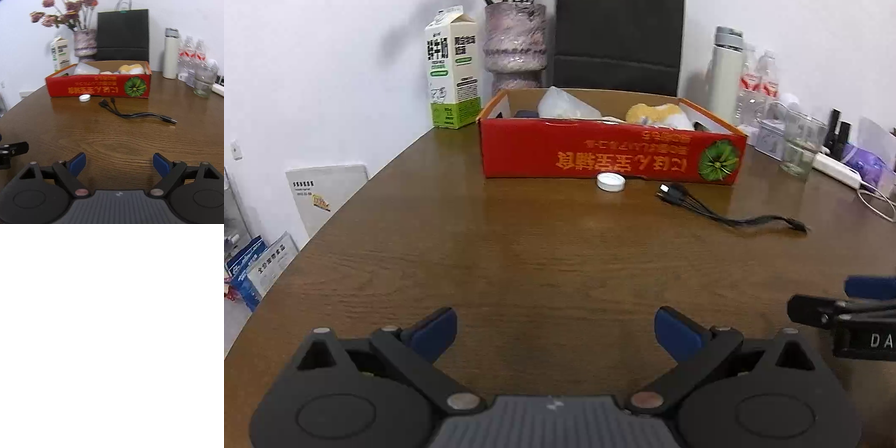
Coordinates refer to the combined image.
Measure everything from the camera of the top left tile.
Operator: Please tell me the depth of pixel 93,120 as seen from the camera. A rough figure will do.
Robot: 11 inches
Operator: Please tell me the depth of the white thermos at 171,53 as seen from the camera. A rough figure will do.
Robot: 18 inches
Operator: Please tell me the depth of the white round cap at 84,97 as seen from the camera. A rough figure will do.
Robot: 14 inches
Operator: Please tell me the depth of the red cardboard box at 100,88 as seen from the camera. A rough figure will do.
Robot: 14 inches
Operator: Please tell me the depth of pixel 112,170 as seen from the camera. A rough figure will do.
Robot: 6 inches
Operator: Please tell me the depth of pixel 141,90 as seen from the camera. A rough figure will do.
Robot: 13 inches
